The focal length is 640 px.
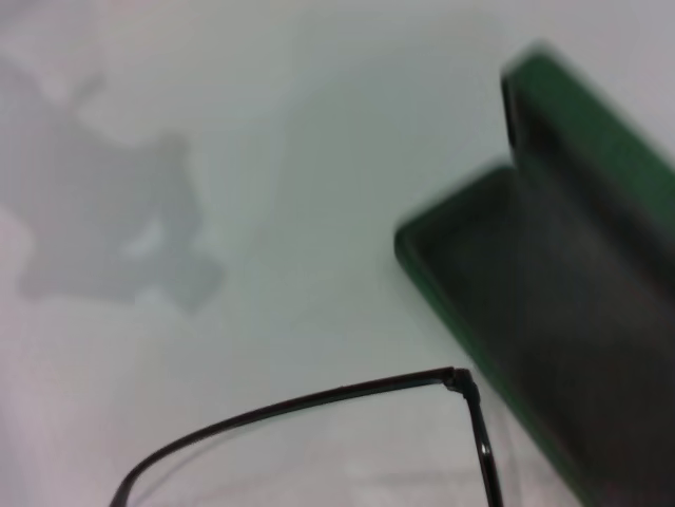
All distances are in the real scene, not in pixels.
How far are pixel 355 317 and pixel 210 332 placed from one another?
5.2cm

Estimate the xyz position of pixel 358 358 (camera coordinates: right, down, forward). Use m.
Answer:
(0.005, 0.036, 0.221)

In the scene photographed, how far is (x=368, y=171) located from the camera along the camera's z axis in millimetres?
250

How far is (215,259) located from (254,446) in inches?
2.75

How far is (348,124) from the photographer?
0.26m

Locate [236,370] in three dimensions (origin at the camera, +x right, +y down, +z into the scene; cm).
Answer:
(-3.7, 4.0, 22.1)

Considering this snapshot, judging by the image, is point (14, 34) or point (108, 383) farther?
point (14, 34)

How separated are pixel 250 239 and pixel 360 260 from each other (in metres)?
0.04

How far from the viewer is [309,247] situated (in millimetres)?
238

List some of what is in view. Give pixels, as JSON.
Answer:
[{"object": "case", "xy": [591, 318]}]

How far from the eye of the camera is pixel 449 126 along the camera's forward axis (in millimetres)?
257

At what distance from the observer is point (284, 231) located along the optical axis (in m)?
0.24

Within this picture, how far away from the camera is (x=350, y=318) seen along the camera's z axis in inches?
8.91

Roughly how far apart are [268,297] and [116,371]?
5.8 cm

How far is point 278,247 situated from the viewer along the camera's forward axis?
23.9 cm

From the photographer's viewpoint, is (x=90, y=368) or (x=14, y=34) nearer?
(x=90, y=368)

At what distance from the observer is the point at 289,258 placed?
0.778 ft
